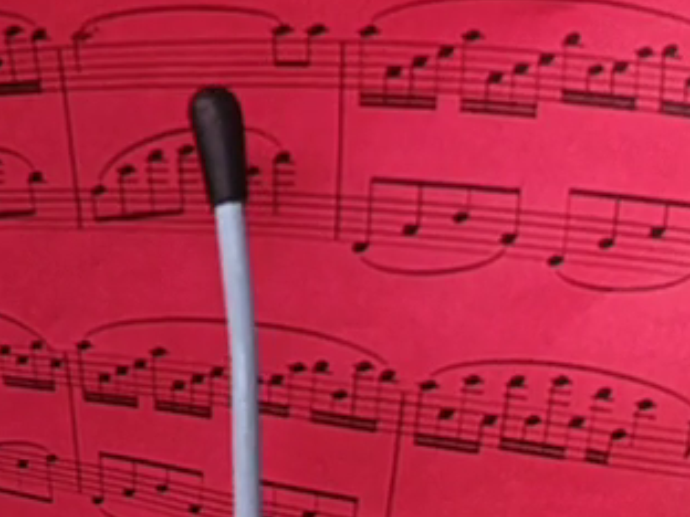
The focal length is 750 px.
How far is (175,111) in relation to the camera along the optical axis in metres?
0.094

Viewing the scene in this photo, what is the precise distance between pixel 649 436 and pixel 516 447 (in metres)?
0.017

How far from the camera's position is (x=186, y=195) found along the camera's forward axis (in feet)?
0.323

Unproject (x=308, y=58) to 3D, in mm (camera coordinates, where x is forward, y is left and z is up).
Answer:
(89, 4, 24)

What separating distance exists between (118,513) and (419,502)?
49mm

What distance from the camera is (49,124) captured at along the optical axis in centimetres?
9.6

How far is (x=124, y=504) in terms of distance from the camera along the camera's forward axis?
0.362 feet

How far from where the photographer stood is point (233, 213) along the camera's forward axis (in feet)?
0.258

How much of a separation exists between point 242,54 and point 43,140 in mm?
31

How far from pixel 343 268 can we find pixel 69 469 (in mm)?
57

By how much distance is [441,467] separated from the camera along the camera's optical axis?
0.306 feet

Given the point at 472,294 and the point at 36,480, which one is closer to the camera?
the point at 472,294

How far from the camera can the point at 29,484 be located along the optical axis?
113 millimetres

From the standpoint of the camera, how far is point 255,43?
0.089 meters

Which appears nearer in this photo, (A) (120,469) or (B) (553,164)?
(B) (553,164)

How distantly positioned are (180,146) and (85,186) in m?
0.015

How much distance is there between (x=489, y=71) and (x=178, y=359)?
58 millimetres

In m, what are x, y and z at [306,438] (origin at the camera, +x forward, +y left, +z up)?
(0.097, 0.005, -0.024)

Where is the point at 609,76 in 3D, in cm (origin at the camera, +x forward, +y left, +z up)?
(8.6, -3.2, 2.2)

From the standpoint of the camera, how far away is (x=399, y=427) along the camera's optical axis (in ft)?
0.309

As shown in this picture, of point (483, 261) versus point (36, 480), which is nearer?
point (483, 261)
